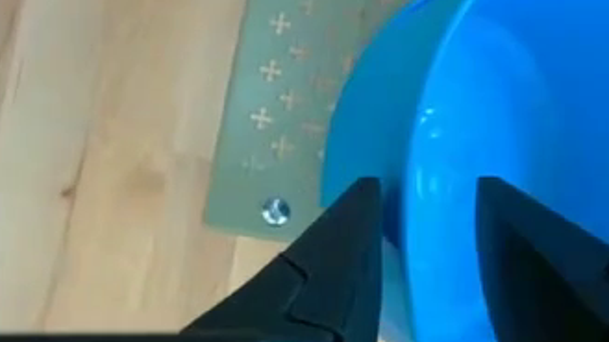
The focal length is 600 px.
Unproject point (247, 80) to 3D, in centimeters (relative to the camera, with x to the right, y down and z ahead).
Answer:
(-1.8, -3.0, 20.2)

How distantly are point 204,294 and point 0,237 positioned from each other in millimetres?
110

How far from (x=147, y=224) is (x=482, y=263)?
0.268 metres

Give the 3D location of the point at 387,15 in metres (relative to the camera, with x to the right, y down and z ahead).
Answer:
(0.028, -0.053, 0.199)

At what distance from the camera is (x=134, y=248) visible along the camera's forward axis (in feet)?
1.128

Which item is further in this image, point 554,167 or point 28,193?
point 28,193

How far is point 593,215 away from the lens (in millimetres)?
172

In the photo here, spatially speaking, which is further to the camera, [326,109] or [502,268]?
[326,109]

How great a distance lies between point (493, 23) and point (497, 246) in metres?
0.079

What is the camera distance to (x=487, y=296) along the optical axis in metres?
0.099

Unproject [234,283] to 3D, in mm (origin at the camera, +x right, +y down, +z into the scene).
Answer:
(-37, 60, 345)

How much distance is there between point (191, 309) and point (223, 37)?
14.9 centimetres

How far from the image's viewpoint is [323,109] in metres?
0.202

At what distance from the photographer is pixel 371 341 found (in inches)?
3.47

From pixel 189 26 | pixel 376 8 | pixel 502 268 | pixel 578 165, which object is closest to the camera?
pixel 502 268

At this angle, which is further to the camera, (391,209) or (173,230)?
(173,230)

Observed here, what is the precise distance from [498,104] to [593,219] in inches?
1.86

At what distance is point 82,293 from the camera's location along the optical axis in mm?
346

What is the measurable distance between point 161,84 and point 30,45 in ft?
0.233

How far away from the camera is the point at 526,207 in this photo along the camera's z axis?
88mm

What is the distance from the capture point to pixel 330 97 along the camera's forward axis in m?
0.202

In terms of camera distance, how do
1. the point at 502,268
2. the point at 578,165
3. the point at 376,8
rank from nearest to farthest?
the point at 502,268 < the point at 578,165 < the point at 376,8

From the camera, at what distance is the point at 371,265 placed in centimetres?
8.3
